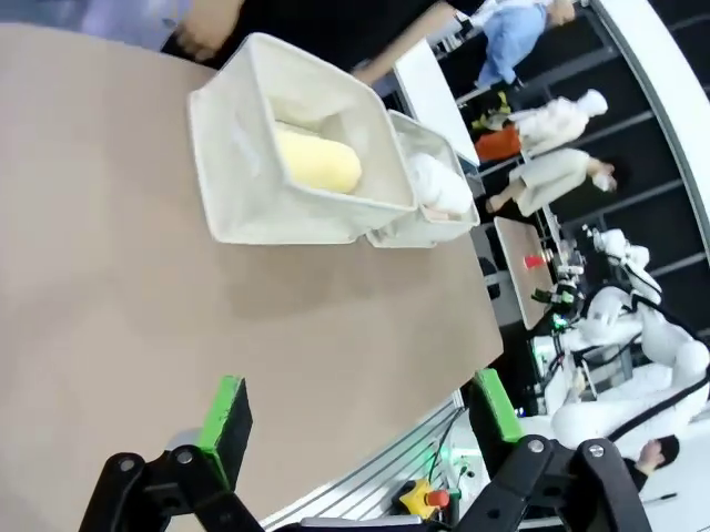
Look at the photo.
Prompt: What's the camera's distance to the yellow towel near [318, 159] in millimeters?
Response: ~534 mm

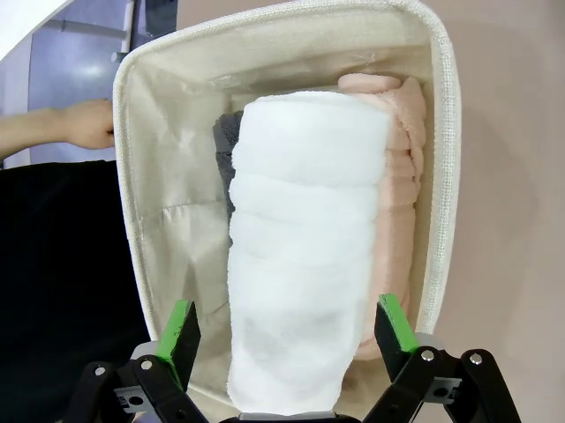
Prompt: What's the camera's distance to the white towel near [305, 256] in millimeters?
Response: ~144 mm

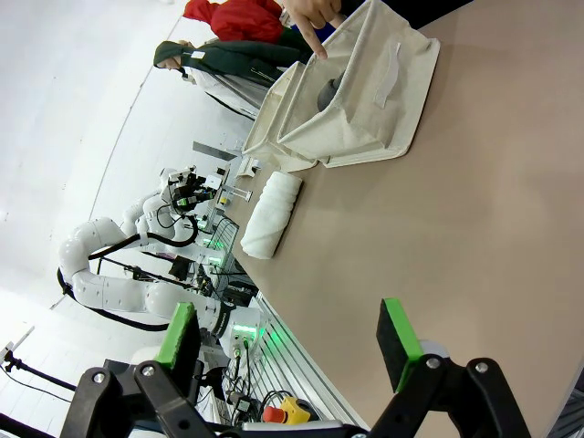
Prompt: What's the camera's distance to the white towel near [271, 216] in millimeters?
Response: ~747 mm

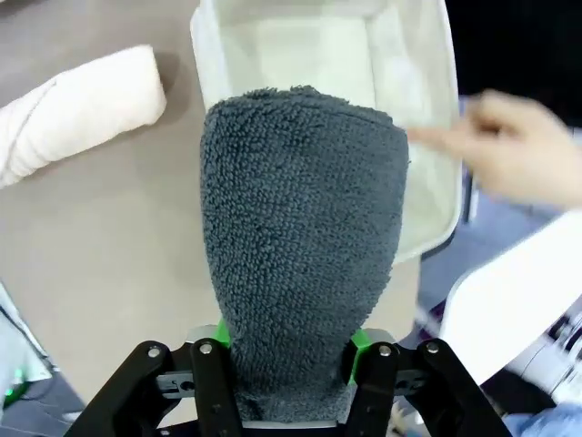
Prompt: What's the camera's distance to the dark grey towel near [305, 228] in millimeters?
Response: ~91 mm

